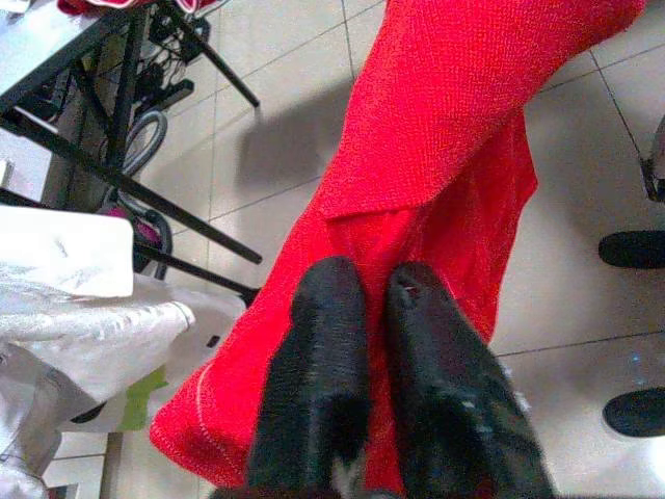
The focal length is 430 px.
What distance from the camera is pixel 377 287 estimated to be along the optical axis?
0.092 m

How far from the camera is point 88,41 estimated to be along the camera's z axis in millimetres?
485

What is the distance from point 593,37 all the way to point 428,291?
0.074 metres

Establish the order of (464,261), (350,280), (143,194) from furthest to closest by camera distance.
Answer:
(143,194), (464,261), (350,280)

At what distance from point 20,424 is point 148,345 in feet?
0.497

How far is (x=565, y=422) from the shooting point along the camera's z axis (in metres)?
0.695

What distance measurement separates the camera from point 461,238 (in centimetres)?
13.5

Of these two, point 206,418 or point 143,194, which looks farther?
point 143,194

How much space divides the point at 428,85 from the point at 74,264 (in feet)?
1.769

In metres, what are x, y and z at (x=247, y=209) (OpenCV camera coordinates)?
(-0.260, -0.119, 1.240)

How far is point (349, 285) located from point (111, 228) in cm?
54.9

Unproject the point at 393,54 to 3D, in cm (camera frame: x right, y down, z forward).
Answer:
(1.3, -4.5, 9.6)

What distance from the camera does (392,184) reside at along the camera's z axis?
9.2 centimetres

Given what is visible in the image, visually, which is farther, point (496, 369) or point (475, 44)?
point (475, 44)

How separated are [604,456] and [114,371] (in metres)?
0.742

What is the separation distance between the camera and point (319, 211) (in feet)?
0.325

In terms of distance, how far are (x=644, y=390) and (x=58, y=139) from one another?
102.9 centimetres

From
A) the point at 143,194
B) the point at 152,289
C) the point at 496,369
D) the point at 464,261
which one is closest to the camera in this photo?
the point at 496,369

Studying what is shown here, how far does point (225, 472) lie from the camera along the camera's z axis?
0.097m

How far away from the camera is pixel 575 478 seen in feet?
2.183

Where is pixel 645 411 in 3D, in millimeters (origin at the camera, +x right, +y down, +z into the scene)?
(474, 246, 638)

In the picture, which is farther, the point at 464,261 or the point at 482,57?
the point at 464,261

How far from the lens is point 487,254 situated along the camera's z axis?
15.4 cm
